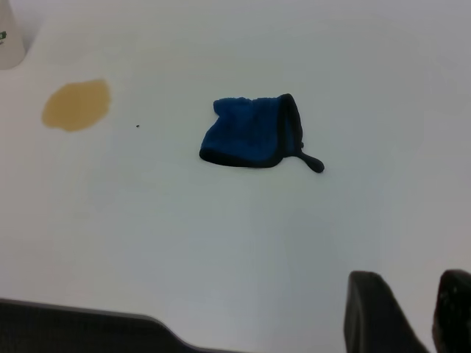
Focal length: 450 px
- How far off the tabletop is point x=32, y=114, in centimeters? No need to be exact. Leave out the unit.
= 0
